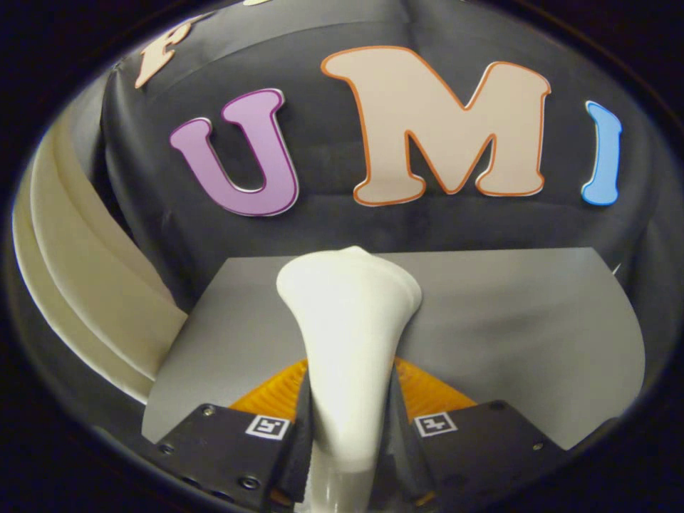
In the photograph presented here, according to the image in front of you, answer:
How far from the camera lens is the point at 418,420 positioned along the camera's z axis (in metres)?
0.059

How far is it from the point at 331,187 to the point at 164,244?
485 mm

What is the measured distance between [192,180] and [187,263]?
297mm

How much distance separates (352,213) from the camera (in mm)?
385

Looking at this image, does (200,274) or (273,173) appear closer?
(273,173)

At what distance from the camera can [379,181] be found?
13.01 inches

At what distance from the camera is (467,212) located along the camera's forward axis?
0.336m

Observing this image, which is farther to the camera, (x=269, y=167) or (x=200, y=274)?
(x=200, y=274)

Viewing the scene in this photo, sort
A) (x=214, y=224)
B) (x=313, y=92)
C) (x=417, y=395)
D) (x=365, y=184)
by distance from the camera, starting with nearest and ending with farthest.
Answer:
(x=417, y=395), (x=313, y=92), (x=365, y=184), (x=214, y=224)

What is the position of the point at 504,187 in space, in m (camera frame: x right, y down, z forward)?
(0.256, -0.129, 0.283)

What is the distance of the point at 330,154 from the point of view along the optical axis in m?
0.314

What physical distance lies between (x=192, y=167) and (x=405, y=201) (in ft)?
1.365

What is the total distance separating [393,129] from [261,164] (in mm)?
223

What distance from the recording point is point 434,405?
7.3 cm

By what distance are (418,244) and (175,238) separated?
603 millimetres

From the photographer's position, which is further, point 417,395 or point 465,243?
point 465,243

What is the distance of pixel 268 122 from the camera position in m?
0.284

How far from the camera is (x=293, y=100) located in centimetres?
25.3

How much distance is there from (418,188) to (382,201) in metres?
0.063

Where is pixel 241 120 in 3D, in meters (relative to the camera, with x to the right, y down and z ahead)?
(-0.168, -0.251, 0.280)

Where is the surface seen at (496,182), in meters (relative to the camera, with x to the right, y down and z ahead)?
(0.237, -0.136, 0.280)

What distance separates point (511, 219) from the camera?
1.057 feet

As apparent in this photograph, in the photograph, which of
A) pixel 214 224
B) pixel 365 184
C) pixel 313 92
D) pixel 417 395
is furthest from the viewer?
pixel 214 224
